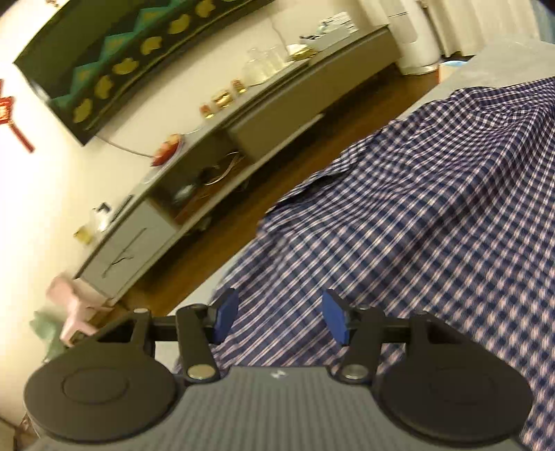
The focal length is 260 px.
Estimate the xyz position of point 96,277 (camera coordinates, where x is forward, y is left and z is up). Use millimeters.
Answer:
(1102, 955, -213)

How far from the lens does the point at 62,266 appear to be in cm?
128.0

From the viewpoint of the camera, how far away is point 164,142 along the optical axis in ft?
4.04

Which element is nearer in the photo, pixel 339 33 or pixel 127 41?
pixel 127 41

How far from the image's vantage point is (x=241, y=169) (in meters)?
1.16

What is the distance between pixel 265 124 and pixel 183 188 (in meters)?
0.53

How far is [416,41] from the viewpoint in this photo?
1.01m

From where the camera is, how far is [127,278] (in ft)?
3.85

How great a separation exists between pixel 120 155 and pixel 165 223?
0.51 m

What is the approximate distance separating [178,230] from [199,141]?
1.389 feet

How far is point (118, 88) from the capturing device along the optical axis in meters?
0.93

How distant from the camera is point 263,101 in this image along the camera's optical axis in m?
1.04

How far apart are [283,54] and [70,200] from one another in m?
1.48

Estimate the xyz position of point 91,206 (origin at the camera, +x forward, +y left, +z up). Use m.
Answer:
(1.218, 1.098, 0.175)

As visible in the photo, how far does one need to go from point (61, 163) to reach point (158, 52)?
2.653ft

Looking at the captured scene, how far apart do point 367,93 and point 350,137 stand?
488 millimetres

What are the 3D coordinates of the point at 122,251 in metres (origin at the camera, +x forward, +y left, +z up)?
(1.099, 0.759, -0.071)

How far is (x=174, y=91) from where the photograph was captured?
3.690 ft

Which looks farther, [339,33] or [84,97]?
[339,33]

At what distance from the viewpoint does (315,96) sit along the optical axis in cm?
107.5

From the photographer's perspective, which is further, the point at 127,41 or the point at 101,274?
the point at 101,274
